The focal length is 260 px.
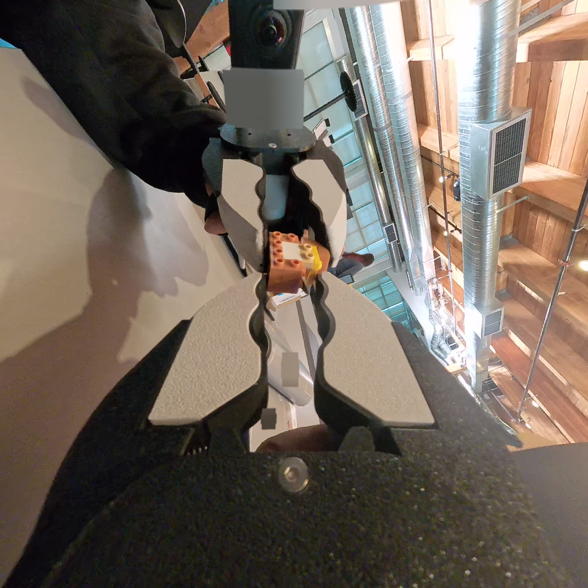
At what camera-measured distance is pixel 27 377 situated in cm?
12.1

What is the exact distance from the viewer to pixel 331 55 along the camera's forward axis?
4.977 m

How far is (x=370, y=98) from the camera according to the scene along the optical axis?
14.686ft

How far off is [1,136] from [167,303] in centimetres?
14.6

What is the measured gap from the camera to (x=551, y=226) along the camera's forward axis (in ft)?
10.298

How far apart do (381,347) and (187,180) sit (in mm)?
249

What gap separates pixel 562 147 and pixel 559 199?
1.915 ft

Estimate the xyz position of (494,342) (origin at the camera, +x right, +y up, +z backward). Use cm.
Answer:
(370.1, -89.5, -485.8)

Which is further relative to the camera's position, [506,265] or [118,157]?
[506,265]

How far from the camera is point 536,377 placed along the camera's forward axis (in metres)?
4.404

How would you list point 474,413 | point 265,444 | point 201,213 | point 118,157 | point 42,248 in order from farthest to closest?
point 201,213, point 118,157, point 265,444, point 42,248, point 474,413

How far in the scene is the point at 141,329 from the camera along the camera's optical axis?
0.641ft

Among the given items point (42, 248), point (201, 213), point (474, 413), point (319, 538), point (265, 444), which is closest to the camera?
point (319, 538)

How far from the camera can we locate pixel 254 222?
5.58 inches

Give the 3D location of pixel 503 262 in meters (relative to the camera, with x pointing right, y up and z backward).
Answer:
(2.964, 0.449, -3.745)

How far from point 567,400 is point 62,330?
615.9cm

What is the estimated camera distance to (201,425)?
0.062 metres

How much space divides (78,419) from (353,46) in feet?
19.714

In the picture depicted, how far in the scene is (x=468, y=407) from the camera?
0.067 meters

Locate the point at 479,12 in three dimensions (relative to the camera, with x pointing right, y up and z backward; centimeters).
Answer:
(133.0, 202.3, -190.0)

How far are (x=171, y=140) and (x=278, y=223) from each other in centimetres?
13.1

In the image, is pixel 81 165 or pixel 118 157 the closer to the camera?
pixel 81 165

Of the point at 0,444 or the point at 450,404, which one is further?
the point at 0,444
